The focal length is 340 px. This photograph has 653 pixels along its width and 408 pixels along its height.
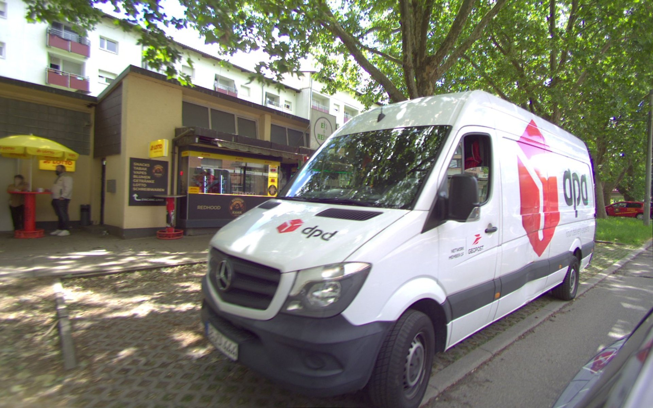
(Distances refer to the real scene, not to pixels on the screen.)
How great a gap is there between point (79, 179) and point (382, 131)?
1055 cm

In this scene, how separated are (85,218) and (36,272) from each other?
5579 mm

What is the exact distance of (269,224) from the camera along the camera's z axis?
8.34 ft

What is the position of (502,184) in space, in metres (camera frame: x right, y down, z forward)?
(1.73, -0.15, 3.24)

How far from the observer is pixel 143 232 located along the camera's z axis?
29.2ft

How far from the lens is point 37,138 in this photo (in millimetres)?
8114

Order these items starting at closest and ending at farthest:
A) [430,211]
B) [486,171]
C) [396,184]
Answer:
[430,211] < [396,184] < [486,171]

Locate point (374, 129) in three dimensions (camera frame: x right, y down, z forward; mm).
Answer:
(521, -674, 3332)

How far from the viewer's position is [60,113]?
32.1 feet

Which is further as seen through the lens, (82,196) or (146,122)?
(82,196)

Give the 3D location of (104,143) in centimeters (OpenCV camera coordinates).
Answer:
(-619, -156, 960)

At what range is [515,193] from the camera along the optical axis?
11.4 feet

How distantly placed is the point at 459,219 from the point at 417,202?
410 mm

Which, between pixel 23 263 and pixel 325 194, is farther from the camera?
pixel 23 263

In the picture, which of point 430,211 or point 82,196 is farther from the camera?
point 82,196

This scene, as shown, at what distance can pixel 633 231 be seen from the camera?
44.0 feet

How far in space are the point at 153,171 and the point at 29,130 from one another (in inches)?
145

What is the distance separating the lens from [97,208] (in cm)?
1036

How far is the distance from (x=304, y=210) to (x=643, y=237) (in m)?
15.7

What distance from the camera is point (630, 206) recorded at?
93.1 ft

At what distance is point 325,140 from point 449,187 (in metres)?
1.86

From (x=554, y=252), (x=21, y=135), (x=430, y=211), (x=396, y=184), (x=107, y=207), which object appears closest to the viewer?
(x=430, y=211)

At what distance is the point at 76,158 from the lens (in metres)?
8.78
